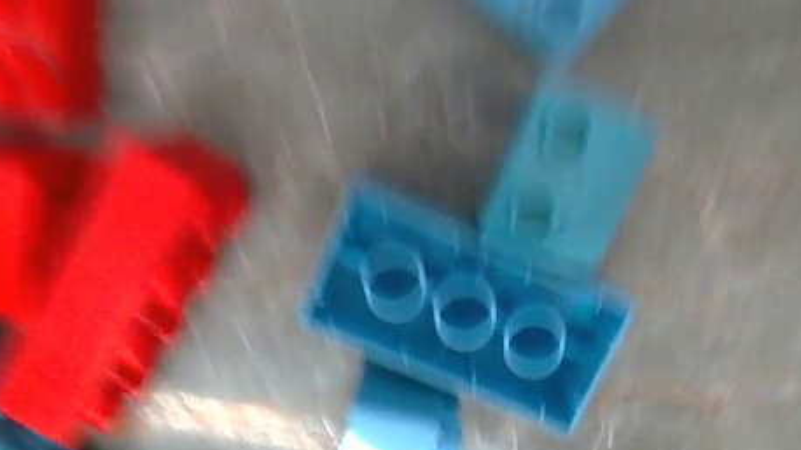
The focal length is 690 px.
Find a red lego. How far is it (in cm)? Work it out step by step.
Position in the image: (158, 214)
Endpoints: (64, 256), (178, 323)
Apparent size = √((178 - 64)² + (323 - 256)²) = 132 px
Real size ≈ 2.7 cm
Distance = focal length · real size / apparent size = 690 · 2.7 / 132 = 14.1 cm
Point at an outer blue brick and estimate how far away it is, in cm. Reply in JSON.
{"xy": [403, 436], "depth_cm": 14.0}
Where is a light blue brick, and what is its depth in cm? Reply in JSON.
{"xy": [578, 160], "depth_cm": 13.1}
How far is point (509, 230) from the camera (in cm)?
13.4
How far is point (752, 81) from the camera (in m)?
0.15
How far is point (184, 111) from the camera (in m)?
0.16
